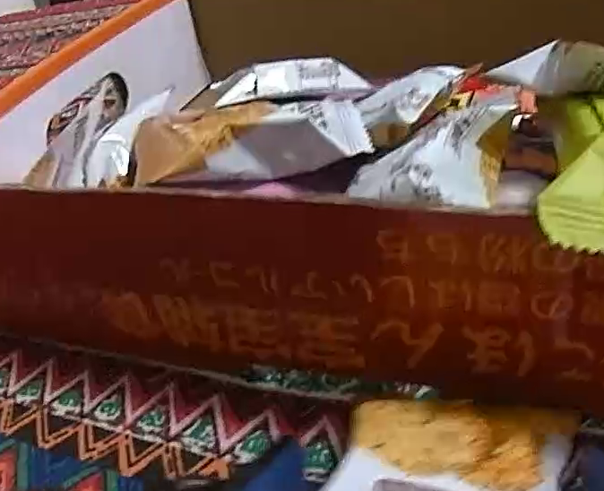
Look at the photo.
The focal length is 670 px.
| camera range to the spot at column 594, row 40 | 305 mm |
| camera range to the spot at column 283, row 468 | 116 mm |
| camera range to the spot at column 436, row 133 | 180 mm |
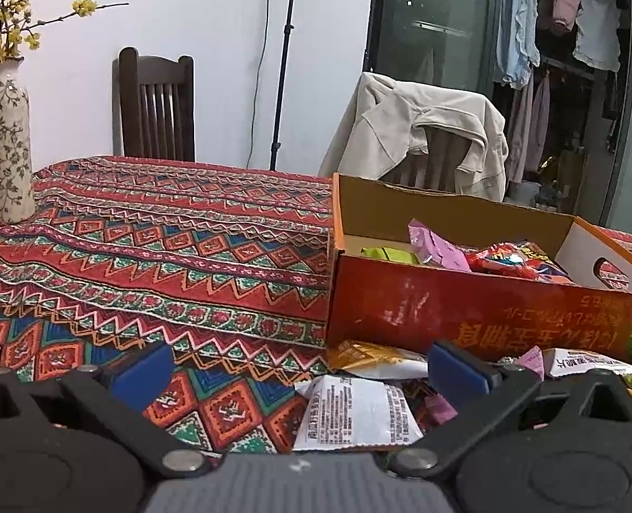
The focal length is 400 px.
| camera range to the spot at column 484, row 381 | 97 mm |
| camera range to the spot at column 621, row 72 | 2299 mm |
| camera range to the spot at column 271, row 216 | 484 mm |
